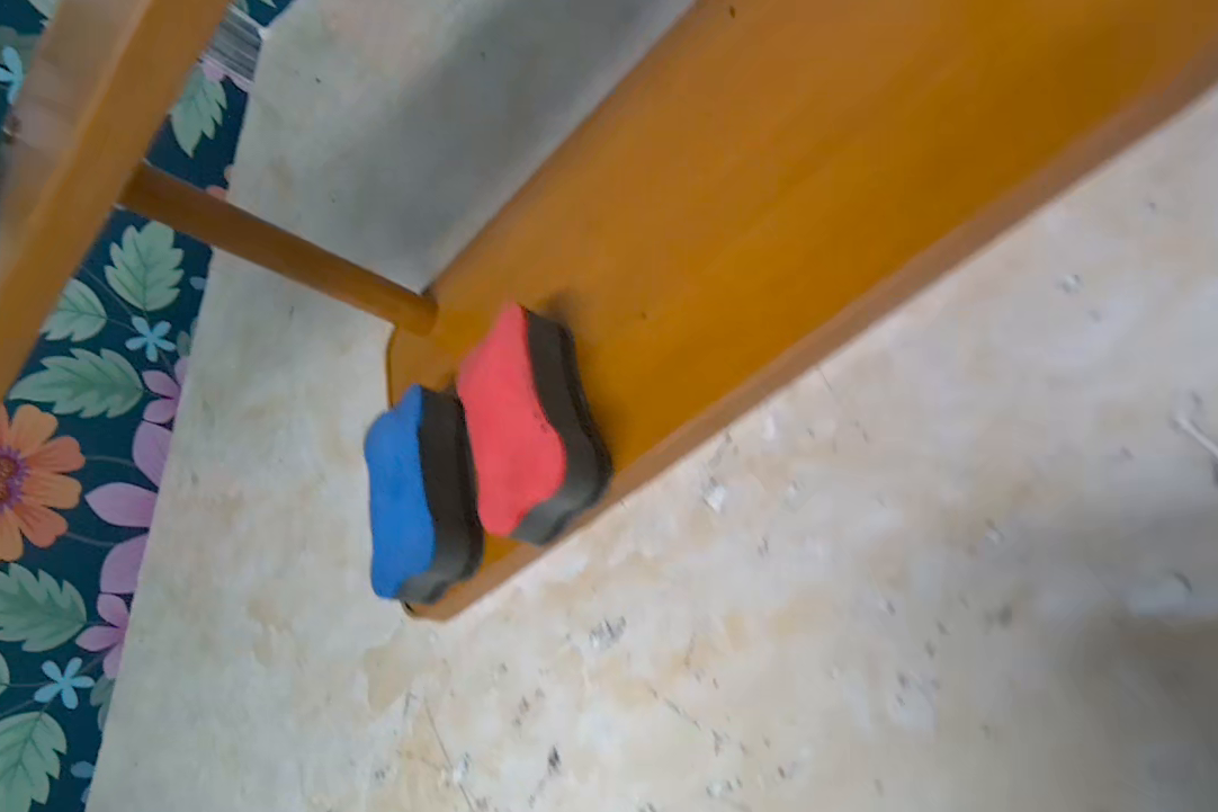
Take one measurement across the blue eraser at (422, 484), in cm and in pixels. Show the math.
Physical span ≈ 7.0 cm
Opposite edges: (417, 386), (429, 601)
Span in the image = √((429 − 417)² + (601 − 386)²) = 215 px
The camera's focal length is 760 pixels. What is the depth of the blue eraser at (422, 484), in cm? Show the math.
Depth = focal length × physical span / span in the image = 760 × 7.0 / 215 = 24.7 cm
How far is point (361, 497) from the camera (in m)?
0.337
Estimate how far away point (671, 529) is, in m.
0.219
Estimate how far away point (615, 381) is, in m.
0.234
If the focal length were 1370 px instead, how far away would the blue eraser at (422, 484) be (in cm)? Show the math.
Depth = focal length × physical span / span in the image = 1370 × 7.0 / 215 = 44.6 cm
